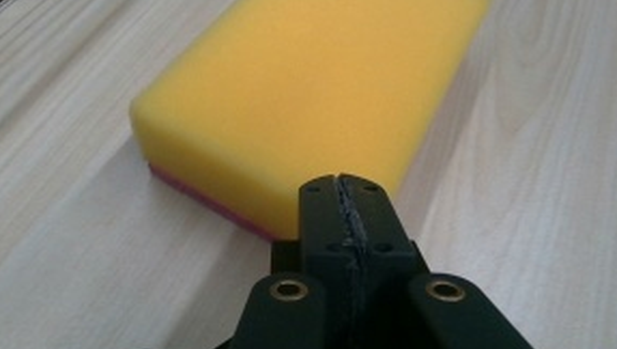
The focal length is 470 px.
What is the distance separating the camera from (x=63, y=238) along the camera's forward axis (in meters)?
0.129

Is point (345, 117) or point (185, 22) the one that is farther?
point (185, 22)

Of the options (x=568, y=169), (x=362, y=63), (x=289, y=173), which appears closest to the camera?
(x=289, y=173)

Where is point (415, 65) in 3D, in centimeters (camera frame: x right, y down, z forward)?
(3.2, -3.2, 13.9)

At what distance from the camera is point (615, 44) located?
20.4cm

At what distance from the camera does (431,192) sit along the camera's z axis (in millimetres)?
154

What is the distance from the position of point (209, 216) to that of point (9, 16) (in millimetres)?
108

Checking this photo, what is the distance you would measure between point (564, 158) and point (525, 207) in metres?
0.029

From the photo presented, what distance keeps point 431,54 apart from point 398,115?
2.7 cm

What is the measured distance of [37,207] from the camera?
132 mm

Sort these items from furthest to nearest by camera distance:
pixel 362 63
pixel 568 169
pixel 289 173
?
pixel 568 169, pixel 362 63, pixel 289 173

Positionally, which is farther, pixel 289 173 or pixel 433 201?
pixel 433 201

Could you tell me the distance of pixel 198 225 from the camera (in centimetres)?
13.7

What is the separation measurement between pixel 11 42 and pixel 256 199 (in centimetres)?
11.1

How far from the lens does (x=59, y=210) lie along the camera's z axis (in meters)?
0.133

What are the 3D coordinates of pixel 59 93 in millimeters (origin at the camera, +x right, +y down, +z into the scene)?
(-83, -27, 153)

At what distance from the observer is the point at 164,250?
0.432 ft

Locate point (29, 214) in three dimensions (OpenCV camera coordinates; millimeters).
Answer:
(-80, 11, 131)

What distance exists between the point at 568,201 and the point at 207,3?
0.151 meters

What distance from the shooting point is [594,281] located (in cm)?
14.6

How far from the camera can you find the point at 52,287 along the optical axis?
0.122 meters

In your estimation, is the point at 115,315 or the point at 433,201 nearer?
the point at 115,315

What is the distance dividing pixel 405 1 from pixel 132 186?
0.344ft
